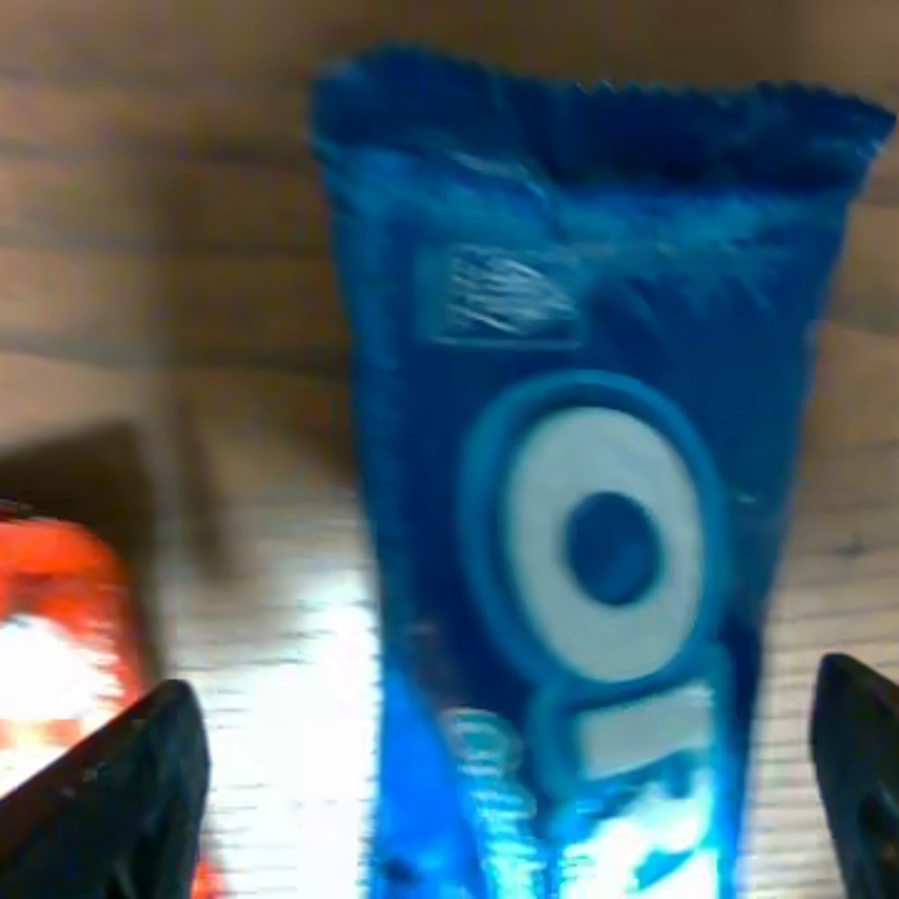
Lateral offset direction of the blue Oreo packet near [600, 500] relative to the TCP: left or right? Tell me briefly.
Looks like right.
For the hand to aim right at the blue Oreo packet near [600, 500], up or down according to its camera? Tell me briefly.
Up, in the camera frame.
